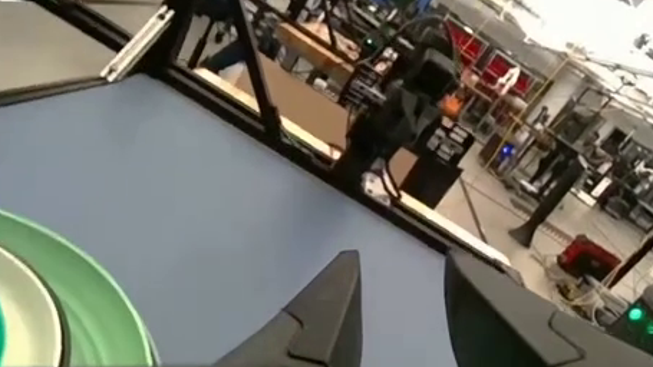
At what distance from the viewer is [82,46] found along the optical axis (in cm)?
71.9

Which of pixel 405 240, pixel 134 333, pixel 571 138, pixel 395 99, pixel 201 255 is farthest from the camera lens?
pixel 571 138

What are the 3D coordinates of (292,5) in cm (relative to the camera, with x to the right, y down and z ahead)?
(-16.7, -89.0, 237.7)

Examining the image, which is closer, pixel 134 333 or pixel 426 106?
pixel 134 333

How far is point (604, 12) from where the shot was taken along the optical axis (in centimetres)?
466.4

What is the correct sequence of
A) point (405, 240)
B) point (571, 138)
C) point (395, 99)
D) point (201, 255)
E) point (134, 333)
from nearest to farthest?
point (134, 333) < point (201, 255) < point (395, 99) < point (405, 240) < point (571, 138)

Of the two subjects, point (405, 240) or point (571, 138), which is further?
point (571, 138)

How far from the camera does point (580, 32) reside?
4754 mm

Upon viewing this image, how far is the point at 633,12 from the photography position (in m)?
4.560

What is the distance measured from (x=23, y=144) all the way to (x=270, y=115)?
385 mm

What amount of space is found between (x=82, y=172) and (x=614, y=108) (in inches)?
213.53

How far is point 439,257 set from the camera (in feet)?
2.532

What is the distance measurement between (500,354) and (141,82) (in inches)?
29.25

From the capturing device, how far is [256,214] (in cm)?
57.2

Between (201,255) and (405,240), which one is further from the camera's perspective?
(405,240)

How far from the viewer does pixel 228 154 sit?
673 mm

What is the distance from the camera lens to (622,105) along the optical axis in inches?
184.51

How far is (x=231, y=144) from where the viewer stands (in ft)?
2.325

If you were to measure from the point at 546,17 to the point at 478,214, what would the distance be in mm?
2213

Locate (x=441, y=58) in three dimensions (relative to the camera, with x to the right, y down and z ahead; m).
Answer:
(0.147, -0.159, 0.592)

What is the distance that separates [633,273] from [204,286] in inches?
192.65

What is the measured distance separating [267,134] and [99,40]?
297mm

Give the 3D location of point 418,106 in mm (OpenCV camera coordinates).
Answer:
(115, -95, 577)
